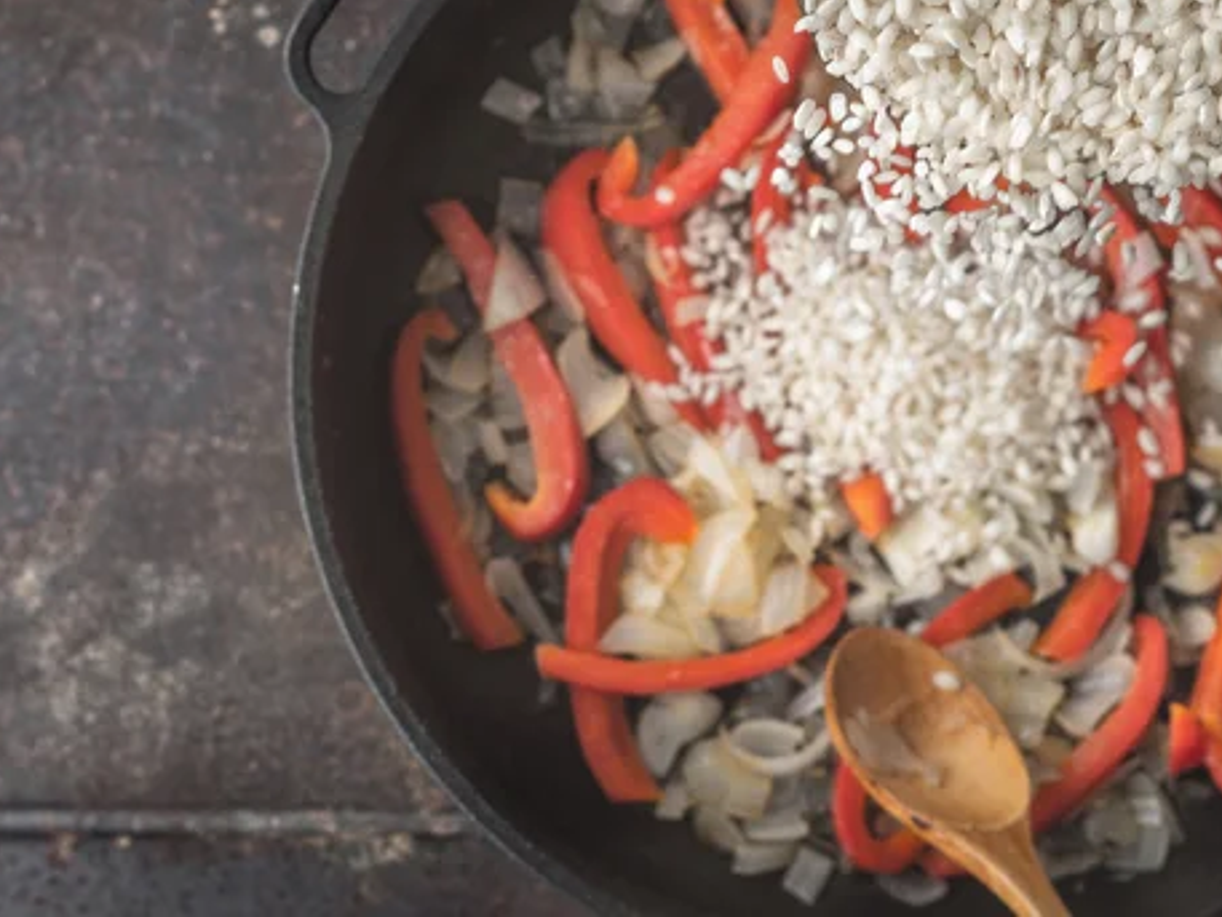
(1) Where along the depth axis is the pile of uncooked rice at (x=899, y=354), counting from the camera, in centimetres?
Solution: 66.5 cm
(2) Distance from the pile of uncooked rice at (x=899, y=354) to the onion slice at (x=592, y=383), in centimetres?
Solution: 8.1 cm
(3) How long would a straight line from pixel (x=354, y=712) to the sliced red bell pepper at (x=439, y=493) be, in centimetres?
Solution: 6.9 cm
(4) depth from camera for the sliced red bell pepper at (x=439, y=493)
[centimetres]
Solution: 68.5 cm
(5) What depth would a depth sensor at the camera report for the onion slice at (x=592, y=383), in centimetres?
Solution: 68.7 cm
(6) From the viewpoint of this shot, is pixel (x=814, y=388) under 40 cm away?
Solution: no
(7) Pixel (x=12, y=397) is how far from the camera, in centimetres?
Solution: 71.6 cm
